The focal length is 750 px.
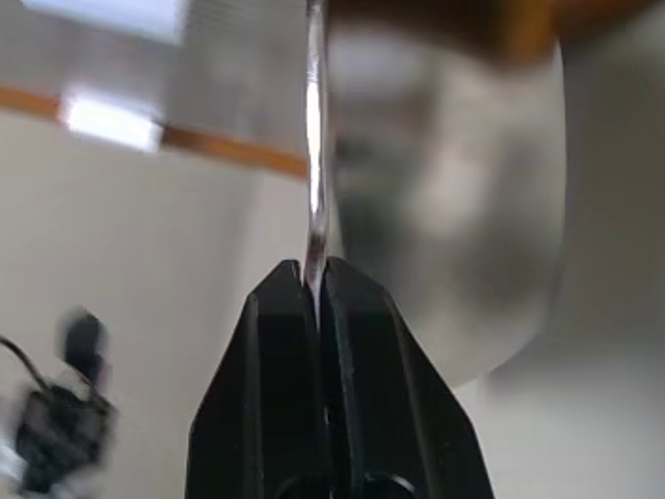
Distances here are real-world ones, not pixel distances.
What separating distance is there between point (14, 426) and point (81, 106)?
21.0cm

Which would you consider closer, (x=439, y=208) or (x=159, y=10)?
(x=439, y=208)

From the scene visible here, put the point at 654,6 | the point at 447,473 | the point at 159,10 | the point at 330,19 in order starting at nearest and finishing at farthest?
the point at 447,473
the point at 330,19
the point at 654,6
the point at 159,10

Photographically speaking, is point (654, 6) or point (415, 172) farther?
point (654, 6)

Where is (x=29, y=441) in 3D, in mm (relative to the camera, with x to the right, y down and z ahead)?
(-193, 123, 457)

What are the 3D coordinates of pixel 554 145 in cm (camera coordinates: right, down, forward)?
(4.2, -2.0, 14.8)

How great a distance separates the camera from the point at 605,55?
0.238 m

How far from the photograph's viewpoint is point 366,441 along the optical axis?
0.074 metres

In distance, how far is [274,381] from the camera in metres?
0.080

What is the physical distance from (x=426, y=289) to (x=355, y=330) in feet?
0.186

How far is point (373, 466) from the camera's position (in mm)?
72

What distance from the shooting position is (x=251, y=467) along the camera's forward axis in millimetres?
71

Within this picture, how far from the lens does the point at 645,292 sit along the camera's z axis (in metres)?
0.207

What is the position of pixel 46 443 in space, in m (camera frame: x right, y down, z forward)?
(-0.183, 0.125, 0.460)

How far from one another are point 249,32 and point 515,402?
16.8 cm

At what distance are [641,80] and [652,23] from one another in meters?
0.016

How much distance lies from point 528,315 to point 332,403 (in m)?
0.110

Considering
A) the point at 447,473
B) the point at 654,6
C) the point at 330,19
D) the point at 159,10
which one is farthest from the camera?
the point at 159,10

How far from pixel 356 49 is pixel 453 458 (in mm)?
78

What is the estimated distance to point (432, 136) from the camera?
13.6 centimetres

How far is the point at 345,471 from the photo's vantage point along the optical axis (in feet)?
0.245

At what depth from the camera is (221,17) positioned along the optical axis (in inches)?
11.04

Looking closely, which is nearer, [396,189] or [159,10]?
[396,189]
